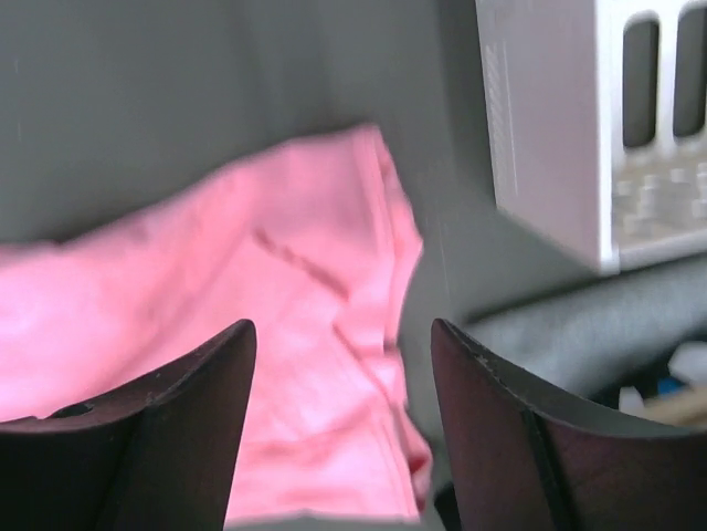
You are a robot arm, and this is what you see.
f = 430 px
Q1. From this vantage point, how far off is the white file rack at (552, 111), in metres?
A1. 0.142 metres

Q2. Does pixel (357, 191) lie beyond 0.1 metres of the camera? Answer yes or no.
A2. Yes

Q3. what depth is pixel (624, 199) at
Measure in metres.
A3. 0.176 metres

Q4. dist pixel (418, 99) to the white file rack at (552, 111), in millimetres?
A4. 73 millimetres

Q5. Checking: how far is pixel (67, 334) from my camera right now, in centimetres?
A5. 22.9 centimetres

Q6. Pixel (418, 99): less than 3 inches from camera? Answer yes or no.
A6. No

